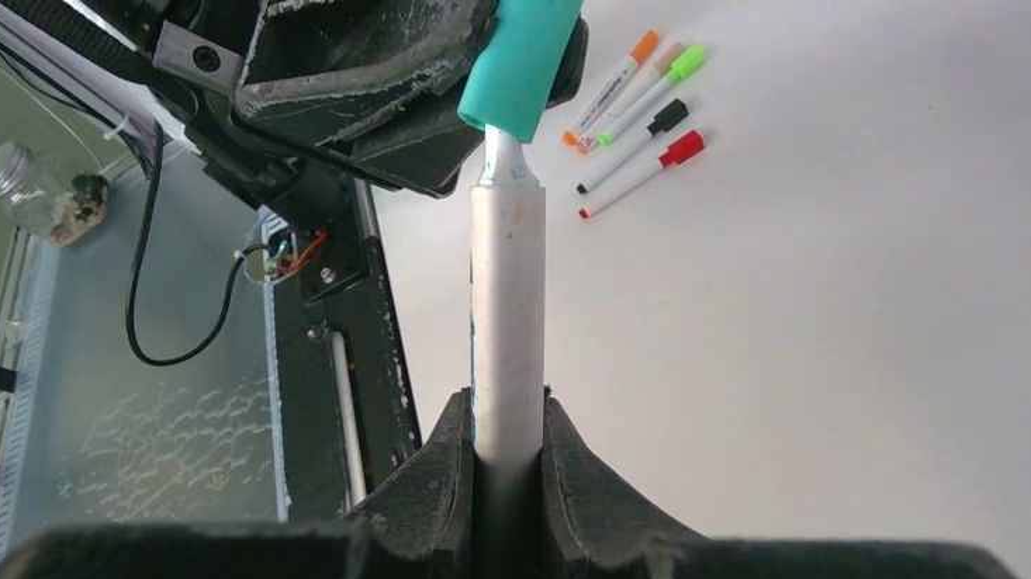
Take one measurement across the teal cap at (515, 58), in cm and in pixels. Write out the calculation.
Physical span ≈ 1.1 cm
Edge pixels: (485, 48), (556, 74)
Span in pixels = √((556 − 485)² + (74 − 48)²) = 76 px
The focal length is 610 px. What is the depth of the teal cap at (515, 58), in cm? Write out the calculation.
Distance from the camera = focal length × physical span / span in pixels = 610 × 1.1 / 76 = 8.8 cm
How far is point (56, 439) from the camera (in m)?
0.630
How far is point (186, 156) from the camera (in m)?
0.763
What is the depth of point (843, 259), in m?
0.376
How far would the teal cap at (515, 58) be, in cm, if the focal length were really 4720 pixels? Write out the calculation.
Distance from the camera = focal length × physical span / span in pixels = 4720 × 1.1 / 76 = 68.3 cm
